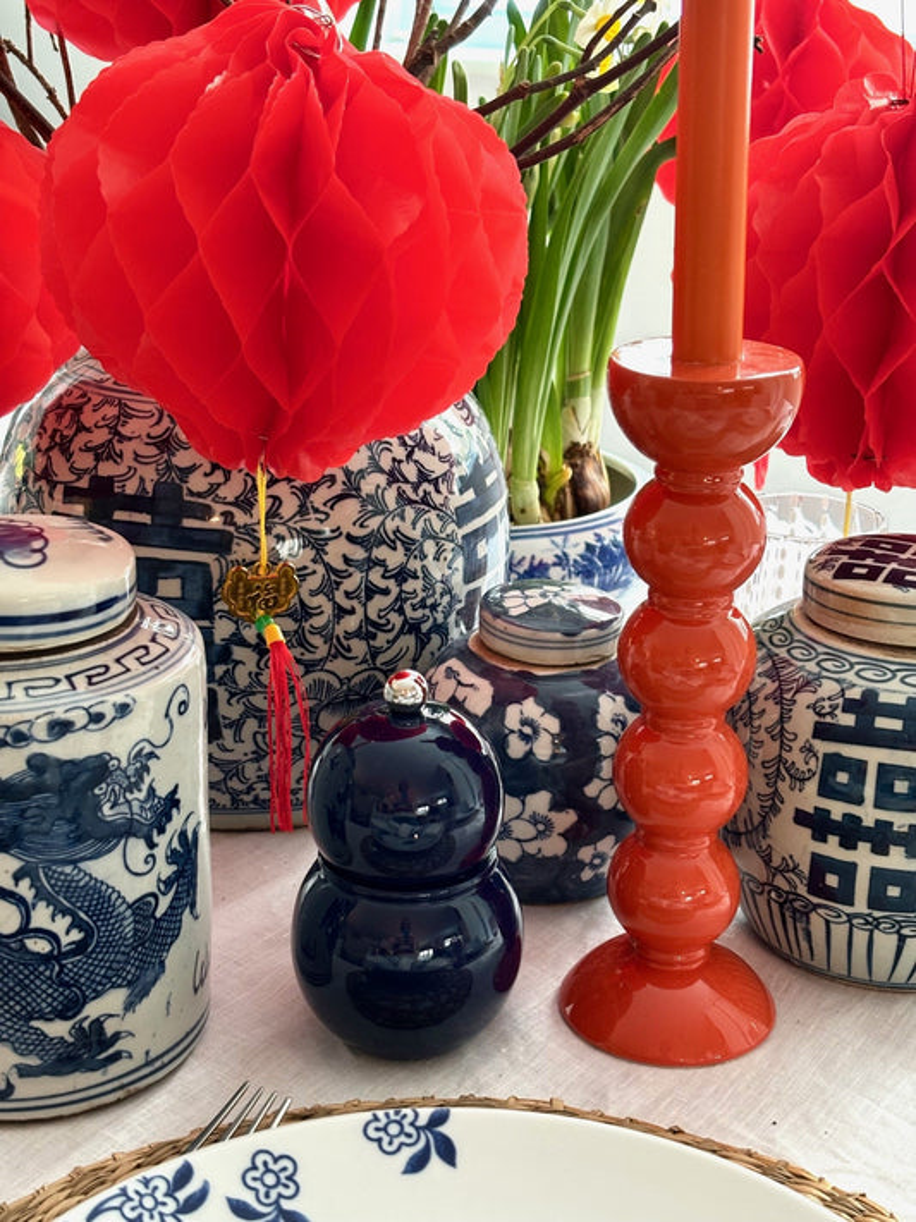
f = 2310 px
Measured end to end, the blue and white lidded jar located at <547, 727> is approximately 0.116m.
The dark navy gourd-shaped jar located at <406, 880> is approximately 0.066m in width.
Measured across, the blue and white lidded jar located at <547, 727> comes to 0.074m.
